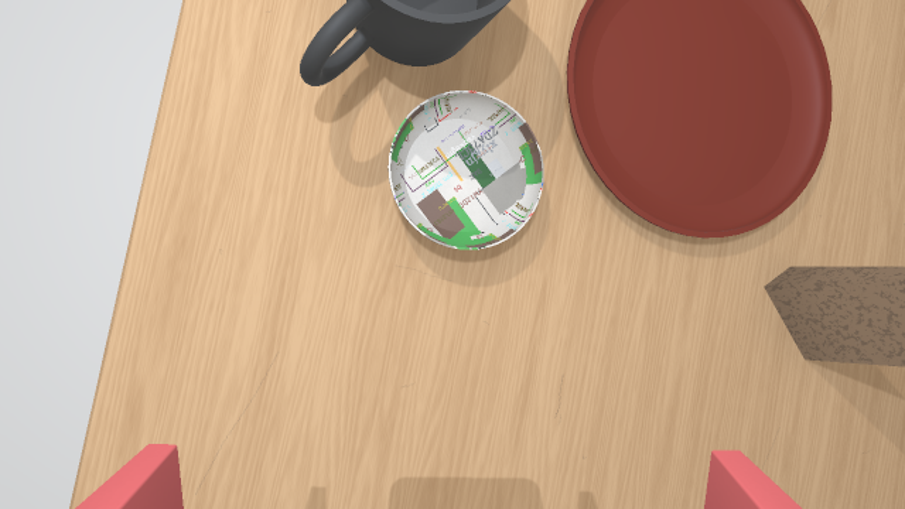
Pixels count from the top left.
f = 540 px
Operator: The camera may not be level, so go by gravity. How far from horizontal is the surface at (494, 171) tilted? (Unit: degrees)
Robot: approximately 0°
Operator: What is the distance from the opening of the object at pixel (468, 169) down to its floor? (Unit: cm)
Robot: approximately 1.8 cm
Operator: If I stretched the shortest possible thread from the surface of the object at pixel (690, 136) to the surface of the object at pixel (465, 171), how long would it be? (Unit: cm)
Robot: approximately 3.0 cm
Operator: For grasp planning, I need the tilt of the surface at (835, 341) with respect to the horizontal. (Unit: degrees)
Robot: approximately 80°
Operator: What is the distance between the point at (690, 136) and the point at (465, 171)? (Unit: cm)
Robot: approximately 14.9 cm
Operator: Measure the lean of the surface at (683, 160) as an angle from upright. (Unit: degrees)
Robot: approximately 90°
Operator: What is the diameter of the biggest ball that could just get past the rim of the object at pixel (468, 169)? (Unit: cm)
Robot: approximately 8.3 cm
